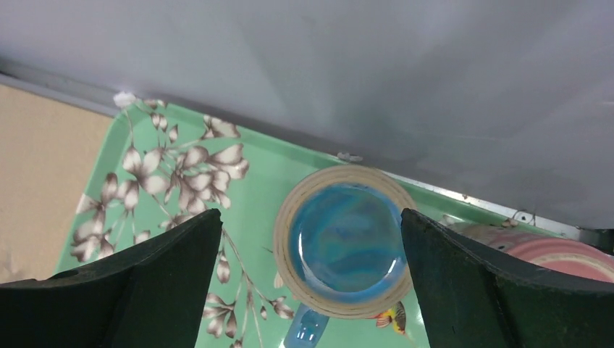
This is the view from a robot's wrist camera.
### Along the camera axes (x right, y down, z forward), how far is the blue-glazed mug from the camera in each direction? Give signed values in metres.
0.015, 0.035, 0.169

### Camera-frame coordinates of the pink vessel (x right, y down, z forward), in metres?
0.125, 0.036, 0.156

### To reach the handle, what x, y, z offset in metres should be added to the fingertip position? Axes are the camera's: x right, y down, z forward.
-0.003, 0.067, 0.041

